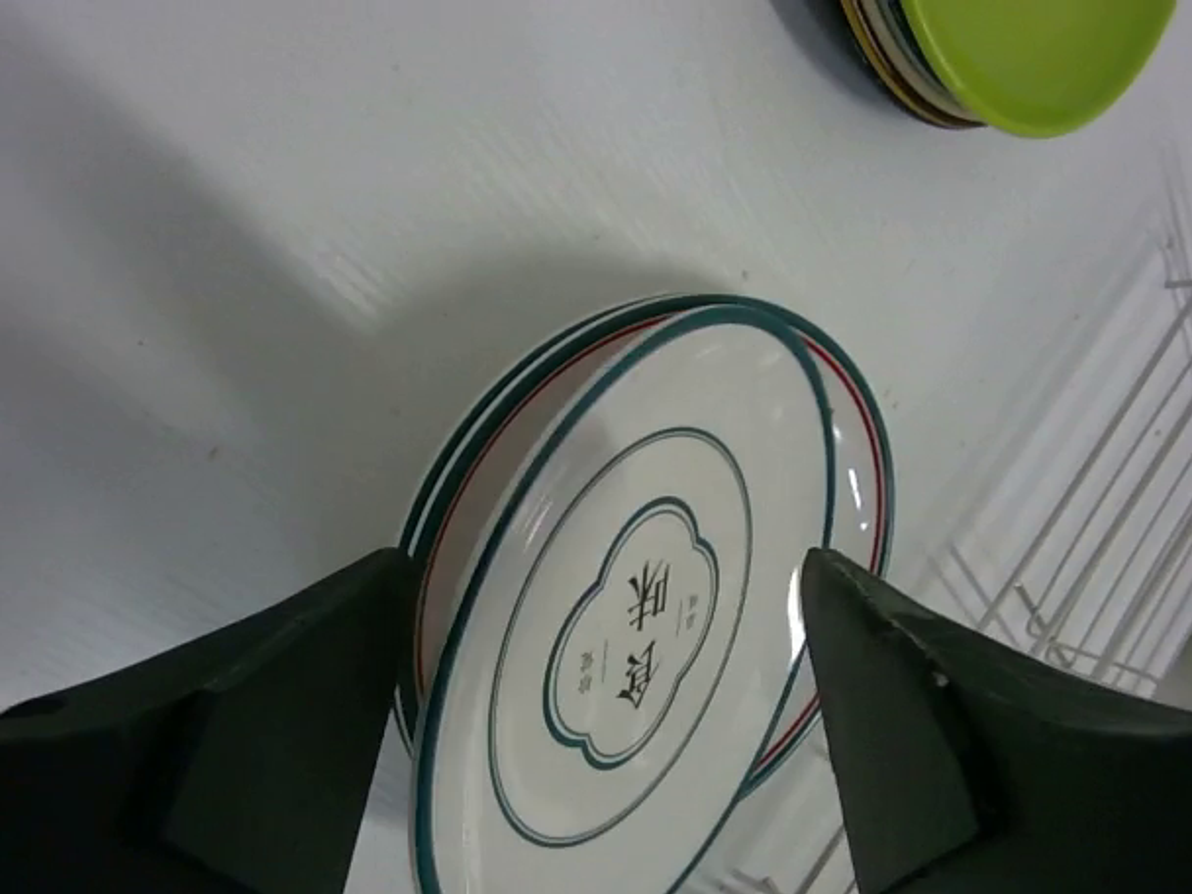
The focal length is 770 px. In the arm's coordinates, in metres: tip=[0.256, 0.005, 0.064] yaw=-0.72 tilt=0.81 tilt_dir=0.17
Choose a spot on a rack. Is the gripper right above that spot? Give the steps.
Rack: pixel (1094, 557)
Spot straight below the gripper: (516, 503)
Error right in the picture ≈ 0.343 m
Error up in the picture ≈ -0.102 m
Picture right, in the arm's axes = (cos(yaw), sin(yaw)) = (cos(-0.72), sin(-0.72)) = (0.752, -0.659)
Picture up, in the arm's axes = (-sin(yaw), cos(yaw)) = (0.659, 0.752)
Move = error right · picture right + error up · picture up = 0.343 · (0.752, -0.659) + (-0.102) · (0.659, 0.752) = (0.191, -0.303) m
New position = tip + move = (0.256, 0.005) + (0.191, -0.303) = (0.447, -0.298) m
Distance to move = √(0.191² + (-0.303)²) = 0.358 m
Lined up (within 0.02 m)? 0.358 ≥ 0.02, so no
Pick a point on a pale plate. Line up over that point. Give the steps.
Pale plate: pixel (620, 657)
Spot straight below the gripper: (516, 503)
Error right in the picture ≈ 0.036 m
Error up in the picture ≈ -0.058 m
Picture right, in the arm's axes = (cos(yaw), sin(yaw)) = (cos(-0.72), sin(-0.72)) = (0.752, -0.659)
Picture up, in the arm's axes = (-sin(yaw), cos(yaw)) = (0.659, 0.752)
Move = error right · picture right + error up · picture up = 0.036 · (0.752, -0.659) + (-0.058) · (0.659, 0.752) = (-0.011, -0.067) m
New position = tip + move = (0.256, 0.005) + (-0.011, -0.067) = (0.245, -0.062) m
Distance to move = √((-0.011)² + (-0.067)²) = 0.068 m
Lined up before the move (within 0.02 m)? 0.068 ≥ 0.02, so no
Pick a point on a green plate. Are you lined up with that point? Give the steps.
Green plate: pixel (1034, 67)
Spot straight below the gripper: (516, 503)
Error right in the picture ≈ 0.180 m
Error up in the picture ≈ 0.112 m
Picture right, in the arm's axes = (cos(yaw), sin(yaw)) = (cos(-0.72), sin(-0.72)) = (0.752, -0.659)
Picture up, in the arm's axes = (-sin(yaw), cos(yaw)) = (0.659, 0.752)
Move = error right · picture right + error up · picture up = 0.180 · (0.752, -0.659) + 0.112 · (0.659, 0.752) = (0.209, -0.034) m
New position = tip + move = (0.256, 0.005) + (0.209, -0.034) = (0.465, -0.029) m
Distance to move = √(0.209² + (-0.034)²) = 0.212 m
Lined up (within 0.02 m)? 0.212 ≥ 0.02, so no
